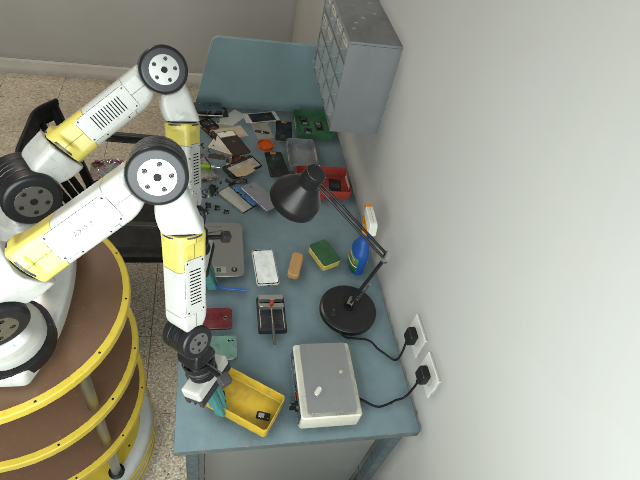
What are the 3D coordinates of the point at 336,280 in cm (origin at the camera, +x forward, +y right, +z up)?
(154.0, 5.1, -12.6)

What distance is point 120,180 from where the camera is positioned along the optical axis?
32.19 inches

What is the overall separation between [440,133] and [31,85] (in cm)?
295.2

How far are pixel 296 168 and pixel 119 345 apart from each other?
85.9cm

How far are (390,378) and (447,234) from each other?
1.465 feet

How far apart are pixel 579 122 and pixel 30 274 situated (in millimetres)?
908

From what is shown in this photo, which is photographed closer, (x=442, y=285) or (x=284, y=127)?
(x=442, y=285)

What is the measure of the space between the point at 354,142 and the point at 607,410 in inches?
53.60

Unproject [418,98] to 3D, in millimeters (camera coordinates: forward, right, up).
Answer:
(1308, 260, 373)

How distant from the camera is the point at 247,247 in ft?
5.147

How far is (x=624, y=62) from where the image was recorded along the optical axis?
662mm

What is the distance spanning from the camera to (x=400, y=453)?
1.405 meters

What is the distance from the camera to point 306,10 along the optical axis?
9.259ft

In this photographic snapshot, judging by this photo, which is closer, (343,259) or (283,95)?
(343,259)

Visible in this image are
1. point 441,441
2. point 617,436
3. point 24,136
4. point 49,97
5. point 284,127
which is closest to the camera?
point 617,436

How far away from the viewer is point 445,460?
44.98 inches

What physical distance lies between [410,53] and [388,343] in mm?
812

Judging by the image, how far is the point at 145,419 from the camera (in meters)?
1.667

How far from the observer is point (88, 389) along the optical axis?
1120mm

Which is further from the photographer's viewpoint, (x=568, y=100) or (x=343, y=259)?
(x=343, y=259)

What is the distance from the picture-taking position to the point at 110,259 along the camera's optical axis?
1.231 meters

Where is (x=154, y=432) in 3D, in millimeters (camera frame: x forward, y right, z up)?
(1720, -574, -668)

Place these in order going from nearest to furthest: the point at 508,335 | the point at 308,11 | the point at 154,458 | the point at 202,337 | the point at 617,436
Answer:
the point at 617,436 → the point at 508,335 → the point at 202,337 → the point at 154,458 → the point at 308,11
